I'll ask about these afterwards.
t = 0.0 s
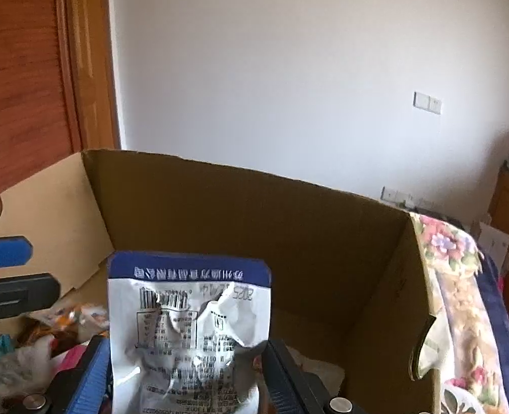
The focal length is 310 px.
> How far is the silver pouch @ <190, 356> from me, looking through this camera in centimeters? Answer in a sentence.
The image puts the silver pouch @ <190, 356> at a depth of 9.5 cm.
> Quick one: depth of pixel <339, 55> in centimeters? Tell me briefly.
Pixel <339, 55> sits 153.5 cm from the camera.
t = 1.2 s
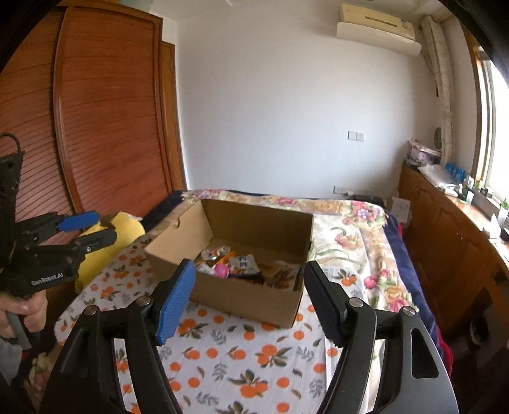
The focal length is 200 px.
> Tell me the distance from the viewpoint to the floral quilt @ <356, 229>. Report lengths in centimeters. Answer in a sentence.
The camera sees the floral quilt @ <356, 229> at a depth of 100.6 cm.
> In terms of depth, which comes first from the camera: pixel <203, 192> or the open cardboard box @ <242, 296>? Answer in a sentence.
Looking at pixel <203, 192> and the open cardboard box @ <242, 296>, what sits nearer the lens is the open cardboard box @ <242, 296>.
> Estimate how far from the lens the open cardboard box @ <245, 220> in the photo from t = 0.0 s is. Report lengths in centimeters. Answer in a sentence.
Relative to the camera, the open cardboard box @ <245, 220> in the photo from t = 0.0 s sits at a depth of 25.1 cm.
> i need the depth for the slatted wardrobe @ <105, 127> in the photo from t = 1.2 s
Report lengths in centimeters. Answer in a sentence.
The slatted wardrobe @ <105, 127> in the photo from t = 1.2 s is at a depth of 69.5 cm.
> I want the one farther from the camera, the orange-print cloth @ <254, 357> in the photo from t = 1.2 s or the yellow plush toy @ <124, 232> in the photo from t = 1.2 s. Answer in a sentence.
As for the orange-print cloth @ <254, 357> in the photo from t = 1.2 s and the yellow plush toy @ <124, 232> in the photo from t = 1.2 s, the farther away is the yellow plush toy.
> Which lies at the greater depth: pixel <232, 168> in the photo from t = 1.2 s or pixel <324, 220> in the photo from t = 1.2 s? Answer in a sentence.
Comparing pixel <324, 220> in the photo from t = 1.2 s and pixel <232, 168> in the photo from t = 1.2 s, the more distant object is pixel <232, 168> in the photo from t = 1.2 s.
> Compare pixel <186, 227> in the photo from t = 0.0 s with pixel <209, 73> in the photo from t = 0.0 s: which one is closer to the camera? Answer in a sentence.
Out of pixel <186, 227> in the photo from t = 0.0 s and pixel <209, 73> in the photo from t = 0.0 s, closest to the camera is pixel <186, 227> in the photo from t = 0.0 s.
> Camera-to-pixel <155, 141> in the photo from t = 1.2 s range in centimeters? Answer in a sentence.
The depth of pixel <155, 141> in the photo from t = 1.2 s is 107.9 cm.
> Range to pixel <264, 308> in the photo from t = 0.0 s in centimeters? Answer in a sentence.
The distance between the lens and pixel <264, 308> in the photo from t = 0.0 s is 11.6 cm.
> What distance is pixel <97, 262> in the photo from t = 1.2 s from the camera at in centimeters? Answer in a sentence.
The range from the camera to pixel <97, 262> in the photo from t = 1.2 s is 55.7 cm.
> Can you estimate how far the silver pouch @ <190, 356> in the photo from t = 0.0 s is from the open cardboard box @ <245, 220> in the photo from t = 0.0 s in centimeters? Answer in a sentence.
The estimated distance from the silver pouch @ <190, 356> in the photo from t = 0.0 s to the open cardboard box @ <245, 220> in the photo from t = 0.0 s is 16.1 cm.
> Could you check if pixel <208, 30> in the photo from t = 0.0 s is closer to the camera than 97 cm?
No.
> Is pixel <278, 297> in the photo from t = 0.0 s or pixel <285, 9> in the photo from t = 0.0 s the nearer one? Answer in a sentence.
Looking at pixel <278, 297> in the photo from t = 0.0 s and pixel <285, 9> in the photo from t = 0.0 s, what sits nearer the lens is pixel <278, 297> in the photo from t = 0.0 s.
